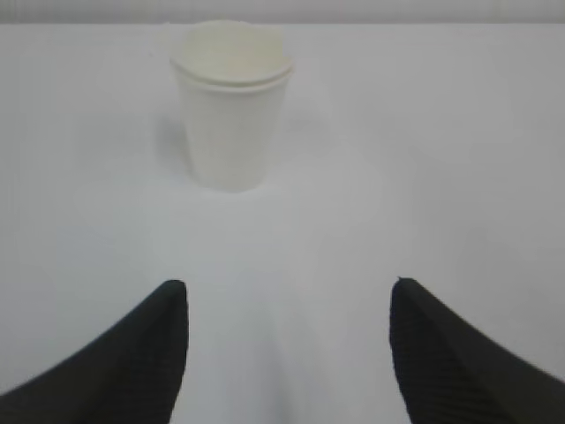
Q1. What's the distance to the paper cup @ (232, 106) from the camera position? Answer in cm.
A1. About 24.0 cm

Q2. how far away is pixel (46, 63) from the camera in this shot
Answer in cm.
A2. About 38.5 cm

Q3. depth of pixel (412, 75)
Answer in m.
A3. About 0.447 m

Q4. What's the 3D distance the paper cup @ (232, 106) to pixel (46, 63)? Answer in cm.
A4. About 24.1 cm

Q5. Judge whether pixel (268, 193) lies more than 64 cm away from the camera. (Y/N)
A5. N

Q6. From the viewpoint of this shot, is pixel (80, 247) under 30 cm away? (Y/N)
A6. Y

